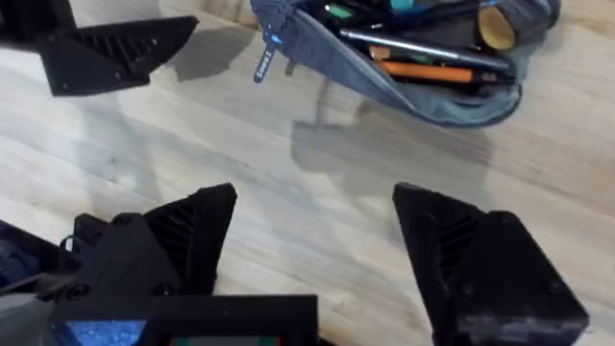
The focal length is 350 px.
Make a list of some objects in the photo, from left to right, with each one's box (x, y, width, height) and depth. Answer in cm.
gray pencil case: [252, 0, 308, 128]; 27.0 cm
silver pen: [339, 29, 173, 44]; 27.8 cm
orange pen: [376, 62, 127, 22]; 29.1 cm

